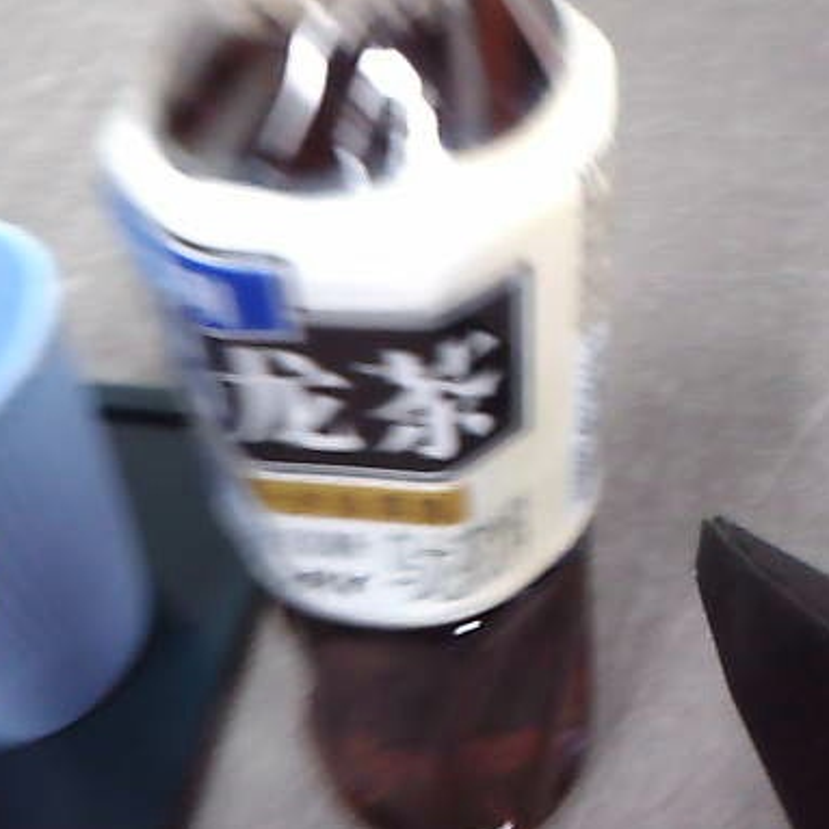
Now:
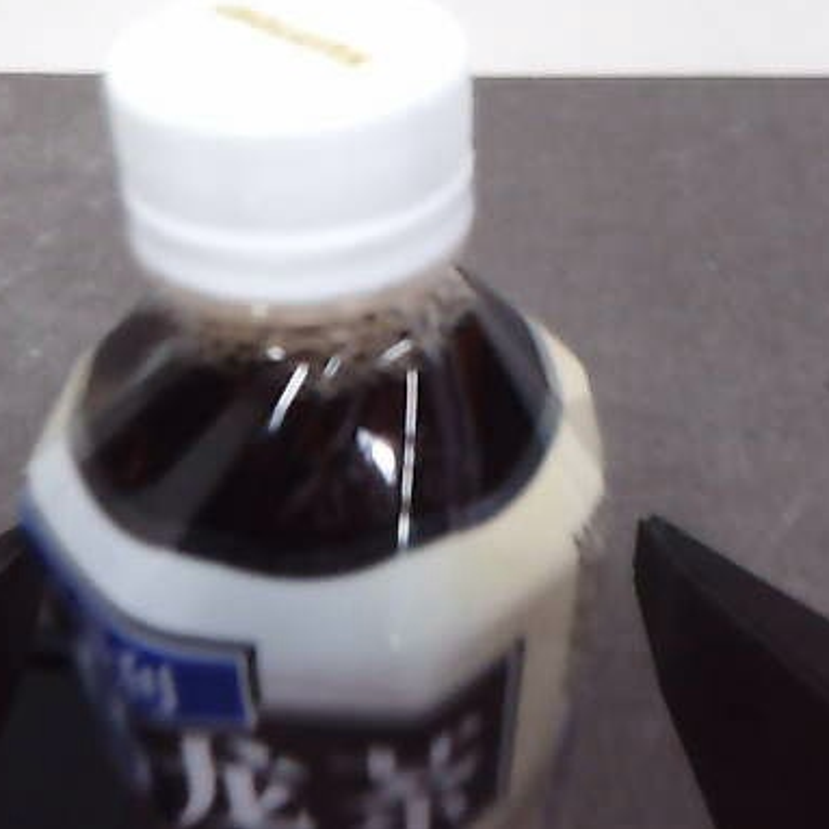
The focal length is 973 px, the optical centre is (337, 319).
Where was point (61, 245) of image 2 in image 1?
hidden
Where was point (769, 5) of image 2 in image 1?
out of view
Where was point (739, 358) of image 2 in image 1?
out of view
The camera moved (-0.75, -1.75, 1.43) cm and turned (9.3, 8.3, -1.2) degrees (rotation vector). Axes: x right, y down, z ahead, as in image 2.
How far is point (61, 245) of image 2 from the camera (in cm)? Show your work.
Same point in image 1: hidden, so can't triangulate
Estimated depth ≈ 47.1 cm
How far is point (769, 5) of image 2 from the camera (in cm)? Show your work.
Same point in image 1: out of view, so can't triangulate
Estimated depth ≈ 55.1 cm
